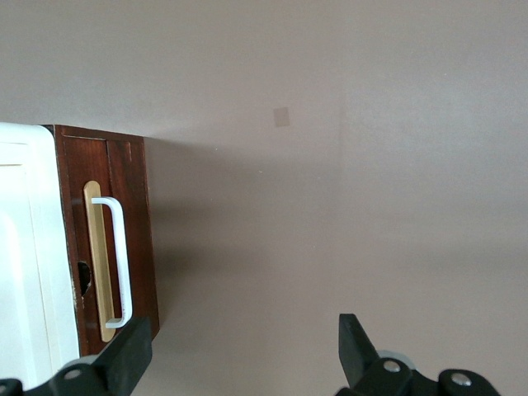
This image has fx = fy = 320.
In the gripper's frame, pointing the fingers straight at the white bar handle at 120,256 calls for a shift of 168 mm left and 54 mm down.
